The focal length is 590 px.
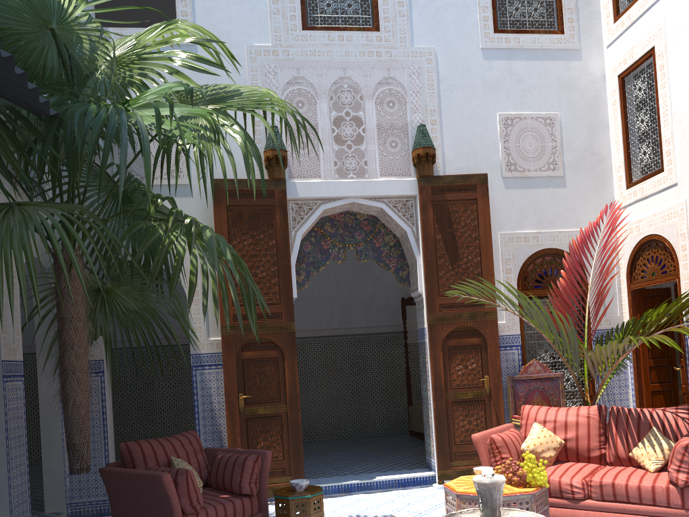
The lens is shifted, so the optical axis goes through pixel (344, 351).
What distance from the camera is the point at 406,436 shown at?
733 cm

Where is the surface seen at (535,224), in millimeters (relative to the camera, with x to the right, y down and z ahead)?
(1631, -1083, 5023)

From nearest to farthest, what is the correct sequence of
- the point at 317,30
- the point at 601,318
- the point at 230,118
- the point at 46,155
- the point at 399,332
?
the point at 46,155 < the point at 230,118 < the point at 601,318 < the point at 317,30 < the point at 399,332

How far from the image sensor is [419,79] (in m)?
4.91

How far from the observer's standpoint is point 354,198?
4.82 m

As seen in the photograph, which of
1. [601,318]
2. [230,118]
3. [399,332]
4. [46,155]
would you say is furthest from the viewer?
[399,332]

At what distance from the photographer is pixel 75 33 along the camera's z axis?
9.43 feet

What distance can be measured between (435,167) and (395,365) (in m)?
3.23

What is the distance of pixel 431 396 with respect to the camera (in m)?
4.83

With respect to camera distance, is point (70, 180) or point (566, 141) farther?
point (566, 141)

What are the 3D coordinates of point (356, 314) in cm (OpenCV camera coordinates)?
(16, -48, 759)

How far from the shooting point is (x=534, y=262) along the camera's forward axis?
16.5ft

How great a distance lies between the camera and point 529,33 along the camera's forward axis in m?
5.07

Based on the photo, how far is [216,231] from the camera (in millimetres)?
4522

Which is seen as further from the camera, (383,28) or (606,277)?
(383,28)

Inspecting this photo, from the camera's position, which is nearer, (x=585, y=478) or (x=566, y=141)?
(x=585, y=478)

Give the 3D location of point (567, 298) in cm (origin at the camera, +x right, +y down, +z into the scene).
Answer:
(157, -37, 415)

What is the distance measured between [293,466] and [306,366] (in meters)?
2.97

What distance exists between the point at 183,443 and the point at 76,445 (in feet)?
1.98

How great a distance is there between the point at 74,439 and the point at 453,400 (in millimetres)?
2831

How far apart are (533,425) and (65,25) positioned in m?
3.39

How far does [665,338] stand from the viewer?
3198 millimetres

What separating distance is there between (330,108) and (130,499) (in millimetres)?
3370
